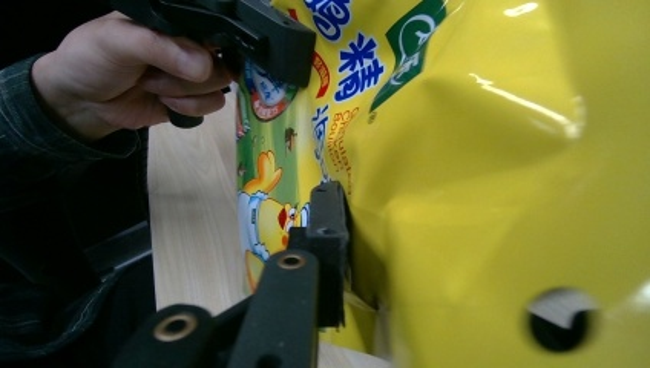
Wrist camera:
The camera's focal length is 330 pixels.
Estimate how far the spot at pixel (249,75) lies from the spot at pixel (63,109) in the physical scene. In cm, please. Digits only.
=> 13.7
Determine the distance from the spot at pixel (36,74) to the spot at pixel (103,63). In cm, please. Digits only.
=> 6.5
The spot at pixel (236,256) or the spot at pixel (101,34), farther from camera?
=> spot at pixel (236,256)
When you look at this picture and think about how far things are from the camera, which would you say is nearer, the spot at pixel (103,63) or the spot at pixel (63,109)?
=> spot at pixel (103,63)
